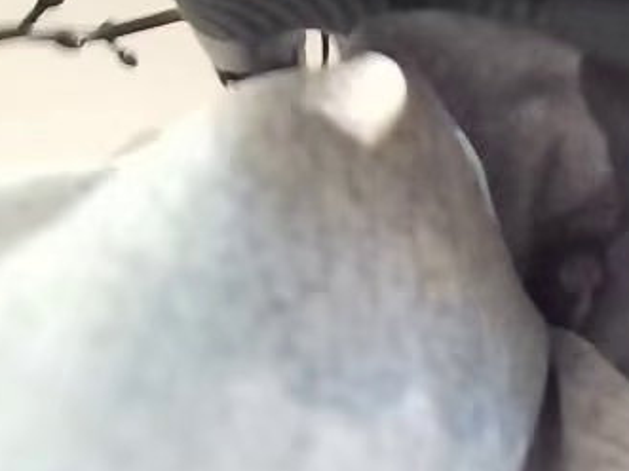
* **camera depth of the spot at 282,33:** 3.7 inches
* **Euclidean the spot at 265,133–the spot at 590,130:** 1.9 inches
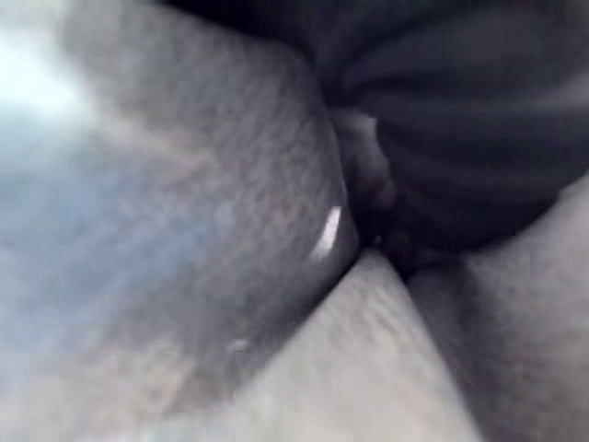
* **camera depth of the spot at 93,237:** 1.8 inches
* **Euclidean the spot at 201,123–the spot at 214,75:** 0.5 inches
